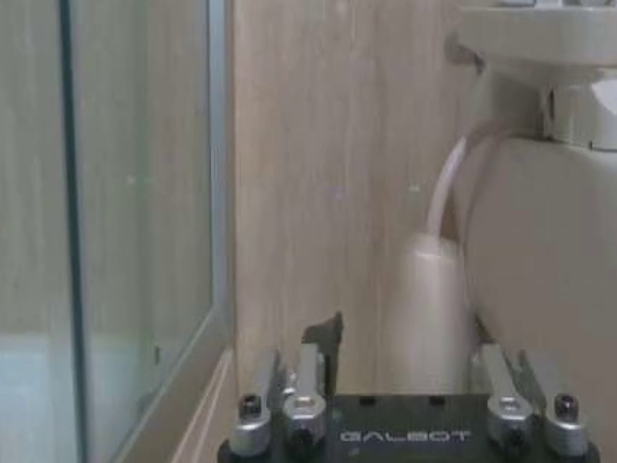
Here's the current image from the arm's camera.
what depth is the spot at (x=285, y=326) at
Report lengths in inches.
25.5 inches
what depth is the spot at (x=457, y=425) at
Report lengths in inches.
4.9 inches
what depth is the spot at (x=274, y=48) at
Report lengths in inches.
23.8 inches
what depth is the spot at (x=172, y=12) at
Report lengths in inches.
21.6 inches
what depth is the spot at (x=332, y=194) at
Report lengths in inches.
26.6 inches
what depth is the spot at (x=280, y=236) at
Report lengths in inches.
25.0 inches
